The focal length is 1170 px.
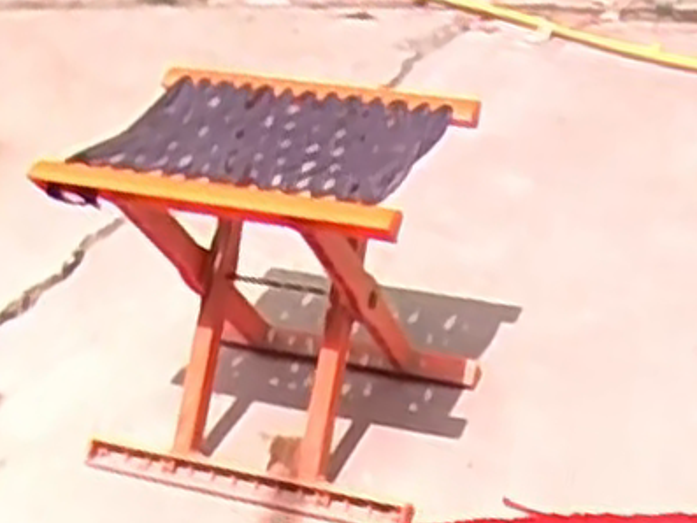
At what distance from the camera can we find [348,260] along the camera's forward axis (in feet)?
3.43

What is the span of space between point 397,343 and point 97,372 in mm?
356

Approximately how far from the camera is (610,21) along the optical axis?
7.898ft

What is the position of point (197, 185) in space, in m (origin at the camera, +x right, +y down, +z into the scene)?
(-0.127, -0.064, 0.997)

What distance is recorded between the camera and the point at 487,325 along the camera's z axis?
1.39m

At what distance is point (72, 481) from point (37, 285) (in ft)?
1.31

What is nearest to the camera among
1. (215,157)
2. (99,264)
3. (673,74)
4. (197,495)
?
(215,157)

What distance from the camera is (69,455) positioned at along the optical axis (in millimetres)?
1205

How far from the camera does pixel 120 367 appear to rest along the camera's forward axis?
1.35 meters

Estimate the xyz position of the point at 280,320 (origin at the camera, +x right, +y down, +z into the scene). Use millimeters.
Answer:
(-81, 70, 1414)

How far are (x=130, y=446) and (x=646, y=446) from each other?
20.54 inches

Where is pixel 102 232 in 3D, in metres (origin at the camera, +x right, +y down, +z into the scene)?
(-0.337, -0.040, 1.639)

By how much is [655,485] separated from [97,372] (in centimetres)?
62.7

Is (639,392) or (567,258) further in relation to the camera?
(567,258)

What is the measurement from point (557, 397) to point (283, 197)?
0.44 m

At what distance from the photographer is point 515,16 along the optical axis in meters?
2.44

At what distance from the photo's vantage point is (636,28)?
2361mm

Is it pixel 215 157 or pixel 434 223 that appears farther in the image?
pixel 434 223

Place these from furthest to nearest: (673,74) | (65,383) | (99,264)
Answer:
(673,74), (99,264), (65,383)

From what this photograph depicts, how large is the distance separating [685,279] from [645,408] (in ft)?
1.07

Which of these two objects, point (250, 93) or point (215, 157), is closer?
point (215, 157)

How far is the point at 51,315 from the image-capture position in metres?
1.47

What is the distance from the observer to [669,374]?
127.5 centimetres
